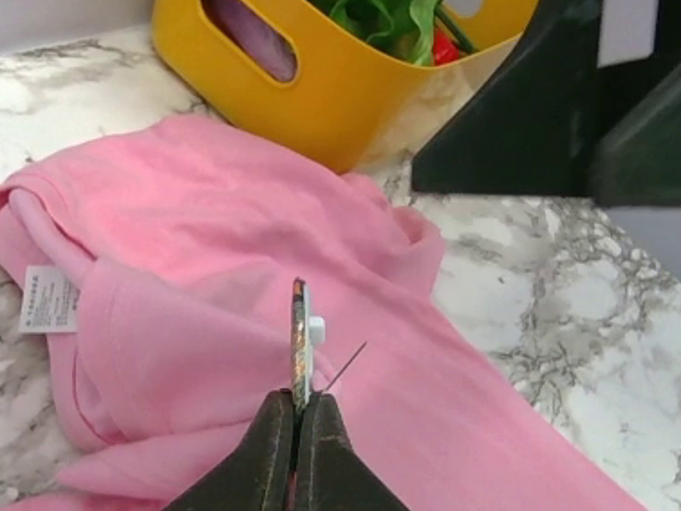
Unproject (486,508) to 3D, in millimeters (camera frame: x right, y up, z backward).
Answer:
(80, -139, -378)

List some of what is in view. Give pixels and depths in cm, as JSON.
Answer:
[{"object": "brooch", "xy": [300, 343], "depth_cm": 14.0}]

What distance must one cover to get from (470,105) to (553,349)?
311 mm

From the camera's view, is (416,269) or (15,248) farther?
(416,269)

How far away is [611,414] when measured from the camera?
0.495 meters

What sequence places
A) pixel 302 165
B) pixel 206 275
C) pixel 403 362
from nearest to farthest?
1. pixel 206 275
2. pixel 403 362
3. pixel 302 165

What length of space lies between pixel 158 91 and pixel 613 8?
447 mm

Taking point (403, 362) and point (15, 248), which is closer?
point (15, 248)

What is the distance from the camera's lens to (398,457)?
1.227ft

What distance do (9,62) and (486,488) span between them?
38.0 centimetres

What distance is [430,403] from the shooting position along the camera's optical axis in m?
0.410

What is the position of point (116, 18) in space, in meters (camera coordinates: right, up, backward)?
(-0.155, 0.163, -0.503)

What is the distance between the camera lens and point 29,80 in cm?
43.5

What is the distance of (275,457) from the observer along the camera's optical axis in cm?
10.3

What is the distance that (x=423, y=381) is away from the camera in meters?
0.418

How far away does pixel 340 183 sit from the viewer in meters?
0.456

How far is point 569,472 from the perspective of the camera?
42.8cm

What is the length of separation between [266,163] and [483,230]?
211 millimetres
